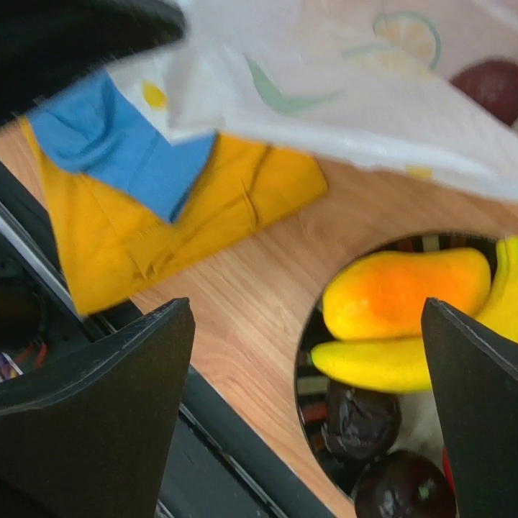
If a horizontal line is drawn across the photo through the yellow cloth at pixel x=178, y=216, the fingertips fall below it.
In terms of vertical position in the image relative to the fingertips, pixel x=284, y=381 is further down.
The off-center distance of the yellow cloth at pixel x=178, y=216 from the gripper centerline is 11.3 cm to the left.
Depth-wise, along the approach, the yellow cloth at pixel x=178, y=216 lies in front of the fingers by 20.4 cm.
